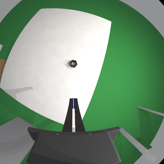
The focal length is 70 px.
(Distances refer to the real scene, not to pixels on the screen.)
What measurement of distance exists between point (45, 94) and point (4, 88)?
1.330 feet

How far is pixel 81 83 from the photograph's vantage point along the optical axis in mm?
423

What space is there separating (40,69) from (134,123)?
7.446 feet

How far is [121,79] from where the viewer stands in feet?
4.556

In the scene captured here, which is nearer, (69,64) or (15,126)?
(69,64)

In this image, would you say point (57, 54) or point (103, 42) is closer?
point (57, 54)

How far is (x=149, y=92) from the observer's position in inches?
58.97

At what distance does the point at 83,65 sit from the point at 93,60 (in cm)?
7.4

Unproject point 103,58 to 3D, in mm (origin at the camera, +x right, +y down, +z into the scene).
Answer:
(139, -145, 444)

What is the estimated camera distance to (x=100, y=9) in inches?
57.77

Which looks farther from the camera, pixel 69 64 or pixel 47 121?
pixel 47 121

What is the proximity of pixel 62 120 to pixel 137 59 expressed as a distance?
2.075 meters

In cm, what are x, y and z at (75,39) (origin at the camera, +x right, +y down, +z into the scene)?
(-3.8, -28.2, 43.2)

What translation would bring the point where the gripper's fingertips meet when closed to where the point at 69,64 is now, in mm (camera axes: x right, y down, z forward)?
(-51, -146, 248)

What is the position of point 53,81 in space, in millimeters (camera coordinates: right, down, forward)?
(-162, -1, 406)

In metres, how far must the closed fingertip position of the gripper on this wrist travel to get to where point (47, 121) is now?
1.419

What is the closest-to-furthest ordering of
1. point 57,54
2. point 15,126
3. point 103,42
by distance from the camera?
point 57,54 → point 103,42 → point 15,126

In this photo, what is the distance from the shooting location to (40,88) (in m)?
0.395

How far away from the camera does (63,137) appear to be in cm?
5.6

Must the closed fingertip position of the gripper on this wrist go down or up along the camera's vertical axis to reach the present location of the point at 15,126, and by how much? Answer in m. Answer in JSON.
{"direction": "down", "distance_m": 0.814}

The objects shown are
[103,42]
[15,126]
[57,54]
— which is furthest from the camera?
[15,126]

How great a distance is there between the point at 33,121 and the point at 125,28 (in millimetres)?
3316

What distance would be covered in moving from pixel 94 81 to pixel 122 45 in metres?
1.605

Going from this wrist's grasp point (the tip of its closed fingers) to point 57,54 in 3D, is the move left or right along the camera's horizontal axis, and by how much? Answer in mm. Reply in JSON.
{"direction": "left", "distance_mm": 127}

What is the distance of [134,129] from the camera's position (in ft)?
4.610

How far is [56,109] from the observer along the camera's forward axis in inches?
15.77

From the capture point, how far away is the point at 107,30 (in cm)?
46.3
